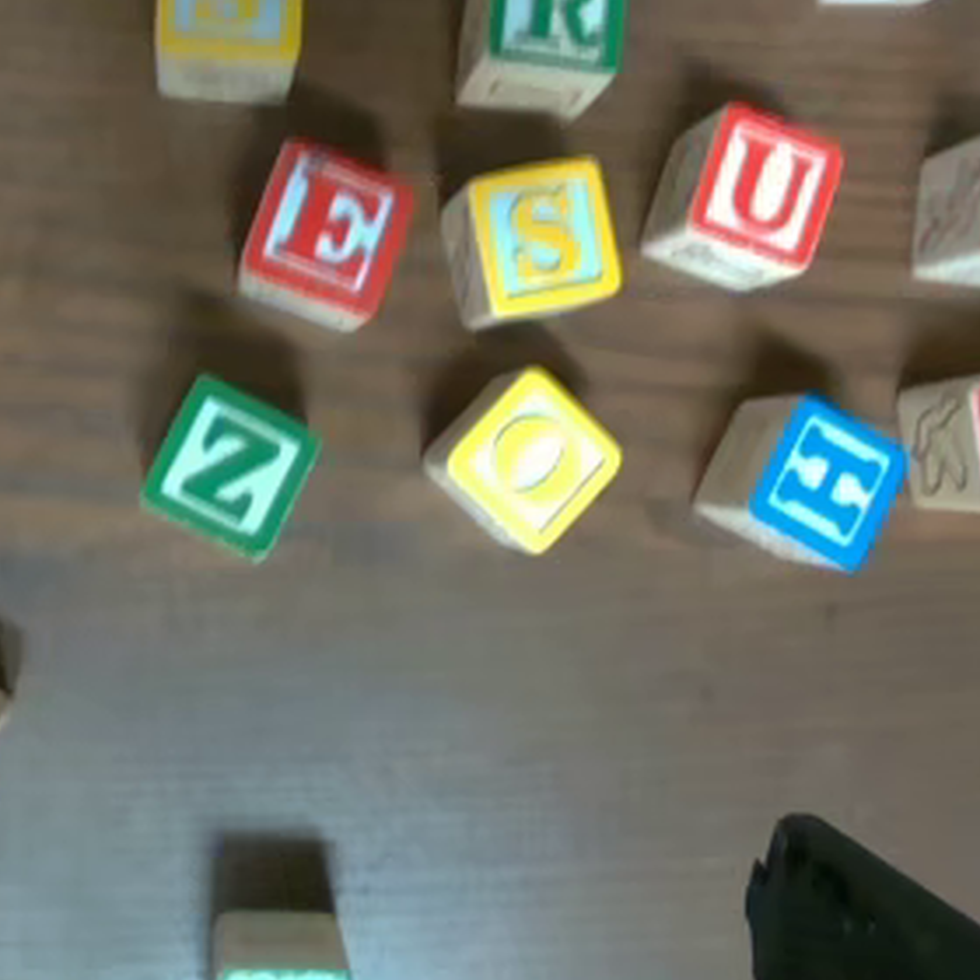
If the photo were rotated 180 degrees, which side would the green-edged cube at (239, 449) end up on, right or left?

right

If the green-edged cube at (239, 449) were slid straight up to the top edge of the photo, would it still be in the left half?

yes

